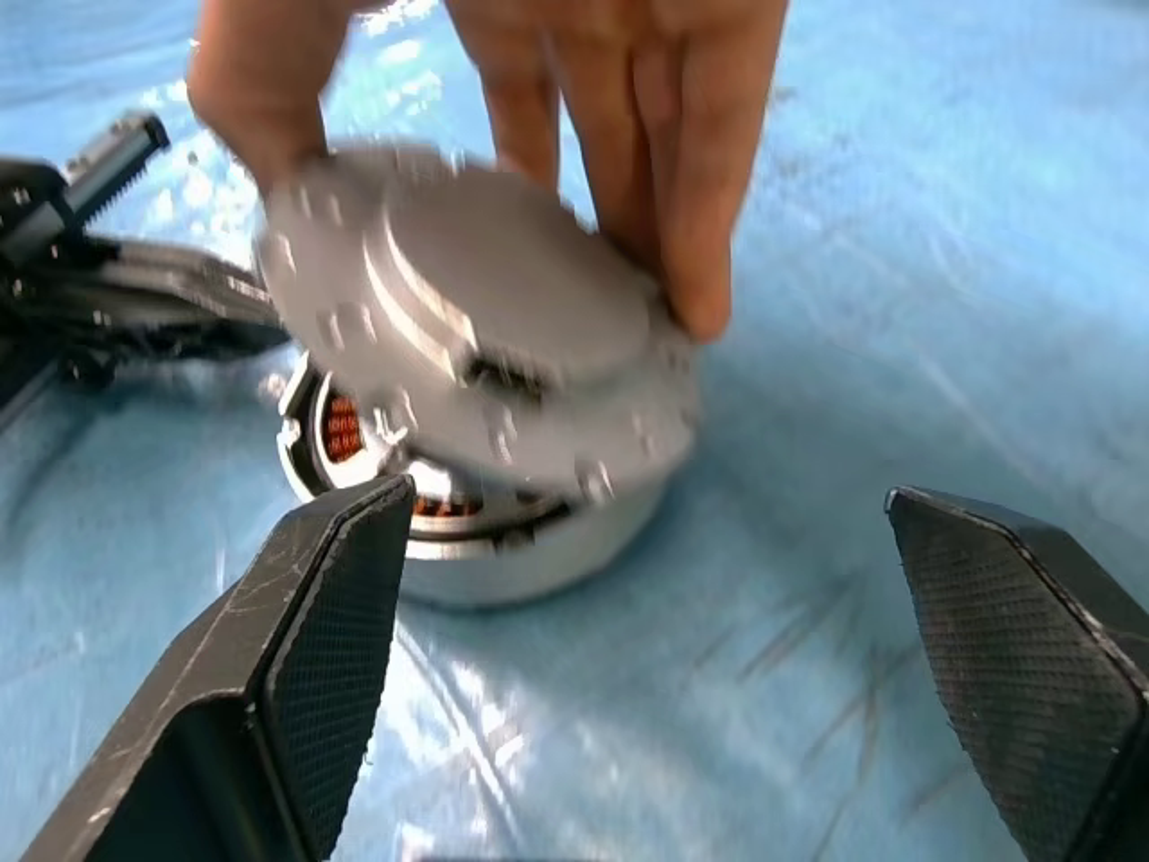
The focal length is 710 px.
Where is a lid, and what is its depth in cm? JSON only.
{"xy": [496, 340], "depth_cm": 10.8}
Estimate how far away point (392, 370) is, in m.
0.108
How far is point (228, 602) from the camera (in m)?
0.066
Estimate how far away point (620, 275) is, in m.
0.141
